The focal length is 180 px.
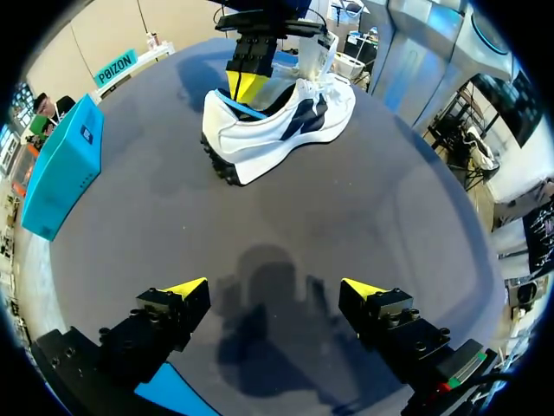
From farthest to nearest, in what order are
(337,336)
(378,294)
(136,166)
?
(136,166), (337,336), (378,294)

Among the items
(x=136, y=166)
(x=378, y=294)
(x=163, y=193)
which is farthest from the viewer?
(x=136, y=166)

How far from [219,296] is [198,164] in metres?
0.197

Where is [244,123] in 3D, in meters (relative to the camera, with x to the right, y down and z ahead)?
(-0.033, -0.094, 0.175)

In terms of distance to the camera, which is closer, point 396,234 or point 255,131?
point 255,131

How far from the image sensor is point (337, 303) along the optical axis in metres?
0.191

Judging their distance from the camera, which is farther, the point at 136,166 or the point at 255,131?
the point at 136,166

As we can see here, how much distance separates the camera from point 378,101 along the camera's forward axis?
34.1cm

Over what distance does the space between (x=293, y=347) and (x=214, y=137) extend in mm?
256

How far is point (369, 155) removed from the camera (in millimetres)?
271

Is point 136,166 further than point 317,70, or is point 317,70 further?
point 136,166

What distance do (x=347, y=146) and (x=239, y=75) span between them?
0.679 ft

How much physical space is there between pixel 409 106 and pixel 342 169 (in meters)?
0.591

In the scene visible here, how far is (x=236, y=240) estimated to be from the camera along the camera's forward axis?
0.220 metres

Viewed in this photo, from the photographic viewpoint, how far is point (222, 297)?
0.636 ft

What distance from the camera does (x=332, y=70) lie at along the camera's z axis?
1.631 meters

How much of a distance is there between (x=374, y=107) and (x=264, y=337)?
1.574 ft

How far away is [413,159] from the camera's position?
27.4 cm

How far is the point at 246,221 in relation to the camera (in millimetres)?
229

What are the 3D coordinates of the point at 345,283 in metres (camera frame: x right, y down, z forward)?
(0.041, 0.042, 0.095)

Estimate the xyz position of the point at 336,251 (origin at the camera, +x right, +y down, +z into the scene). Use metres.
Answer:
(0.075, 0.049, 0.215)

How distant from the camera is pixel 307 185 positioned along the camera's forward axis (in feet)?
0.814

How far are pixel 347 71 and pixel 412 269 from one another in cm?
228.3
